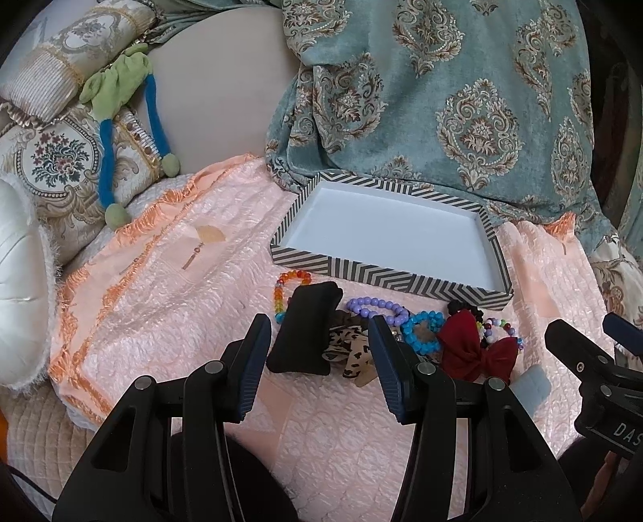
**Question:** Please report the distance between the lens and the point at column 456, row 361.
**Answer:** 8.3 inches

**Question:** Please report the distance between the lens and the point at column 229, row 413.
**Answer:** 2.4 inches

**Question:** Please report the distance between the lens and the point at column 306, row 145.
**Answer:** 18.9 inches

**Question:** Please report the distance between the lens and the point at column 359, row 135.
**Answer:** 18.6 inches

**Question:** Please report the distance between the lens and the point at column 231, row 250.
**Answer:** 13.9 inches

